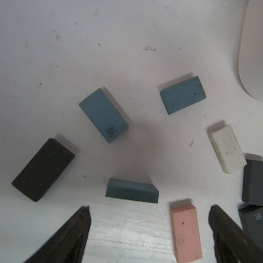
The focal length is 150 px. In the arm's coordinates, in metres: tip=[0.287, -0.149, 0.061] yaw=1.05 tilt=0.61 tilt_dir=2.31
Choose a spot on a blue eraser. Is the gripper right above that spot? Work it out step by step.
Blue eraser: pixel (131, 190)
Going straight down, the gripper lands at: (141, 197)
Offset right in the image ~ -0.007 m
Offset up in the image ~ 0.005 m
Image right, in the arm's axes = (cos(yaw), sin(yaw)) = (cos(1.05), sin(1.05)) = (0.498, 0.867)
Image up, in the arm's axes = (-sin(yaw), cos(yaw)) = (-0.867, 0.498)
Move = offset right * image right + offset up * image up = -0.007 * (0.498, 0.867) + 0.005 * (-0.867, 0.498) = (-0.008, -0.004) m
Goal = tip + move = (0.287, -0.149) + (-0.008, -0.004) = (0.279, -0.153) m
Length of the move = sqrt((-0.008)**2 + (-0.004)**2) = 0.009 m
Lined up (within 0.02 m)? 0.009 < 0.02, so yes
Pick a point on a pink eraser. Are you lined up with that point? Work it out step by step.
Pink eraser: pixel (186, 232)
Going straight down, the gripper lands at: (141, 197)
Offset right in the image ~ 0.046 m
Offset up in the image ~ -0.038 m
Image right, in the arm's axes = (cos(yaw), sin(yaw)) = (cos(1.05), sin(1.05)) = (0.498, 0.867)
Image up, in the arm's axes = (-sin(yaw), cos(yaw)) = (-0.867, 0.498)
Move = offset right * image right + offset up * image up = 0.046 * (0.498, 0.867) + (-0.038) * (-0.867, 0.498) = (0.056, 0.021) m
Goal = tip + move = (0.287, -0.149) + (0.056, 0.021) = (0.343, -0.128) m
Length of the move = sqrt(0.056**2 + 0.021**2) = 0.060 m
Lined up (within 0.02 m)? 0.060 >= 0.02, so no
